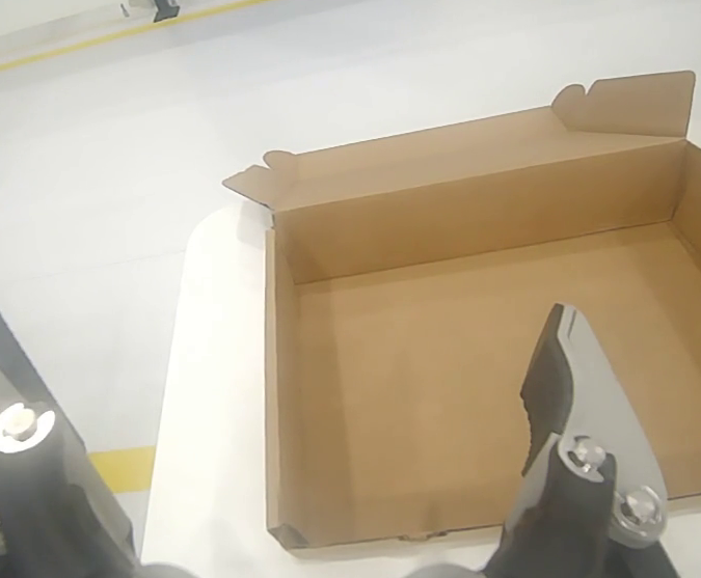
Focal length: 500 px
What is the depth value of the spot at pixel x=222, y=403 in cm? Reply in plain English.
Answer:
35.8cm from the camera.
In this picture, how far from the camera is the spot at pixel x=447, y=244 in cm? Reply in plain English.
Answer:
It's roughly 40.2cm from the lens.
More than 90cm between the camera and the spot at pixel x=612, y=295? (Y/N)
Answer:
N
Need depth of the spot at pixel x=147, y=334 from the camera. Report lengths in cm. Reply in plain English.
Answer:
That's 138.9cm.
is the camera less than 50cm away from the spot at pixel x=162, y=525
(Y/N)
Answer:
Y
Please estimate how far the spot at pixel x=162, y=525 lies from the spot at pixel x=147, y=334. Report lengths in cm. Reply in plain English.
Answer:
They're about 117.8cm apart.
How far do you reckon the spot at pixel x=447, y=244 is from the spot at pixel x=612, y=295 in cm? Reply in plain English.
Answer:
Just about 12.3cm.
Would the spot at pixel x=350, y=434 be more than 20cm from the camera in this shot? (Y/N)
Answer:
Y
